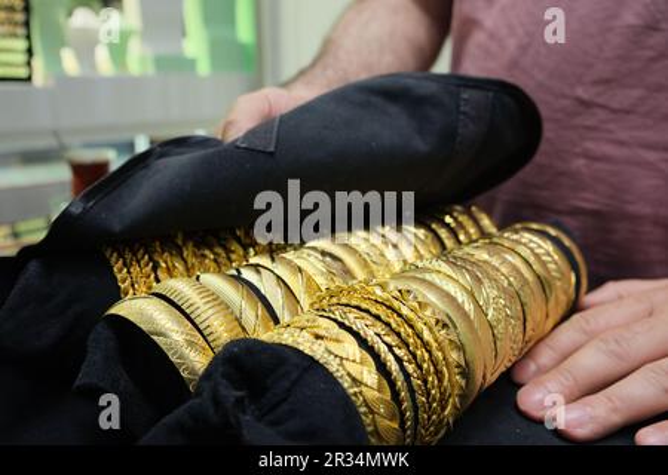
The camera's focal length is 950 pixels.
Can you measure the gold bracelet at (411, 343) to the textured gold bangle at (428, 343)? Give it in centimeters.
=> 0.7 centimetres
how big is the textured gold bangle at (428, 343) lengthwise
Give it in centimeters.
=> 6.4 centimetres
How far is the textured gold bangle at (428, 343) from where the picture was taken? Give it in centimeters.
=> 37.7 centimetres
Roughly how long would you say the gold bracelet at (411, 343) is? Give it in centimeters.
=> 6.1 centimetres
